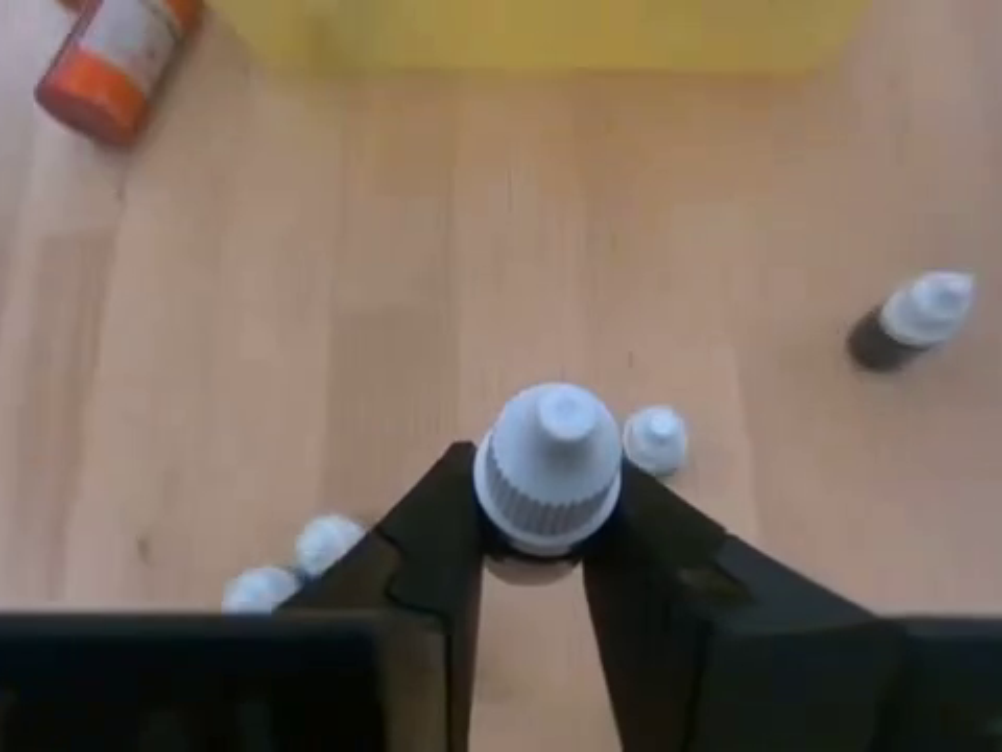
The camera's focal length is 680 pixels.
Query: how wide would u say the bottle is
I need it in cm.
Result: 1.9 cm.
Query: What's the camera's distance to the bottle?
(A) 7.4 cm
(B) 2.3 cm
(C) 4.1 cm
(D) 13.4 cm
Result: (A)
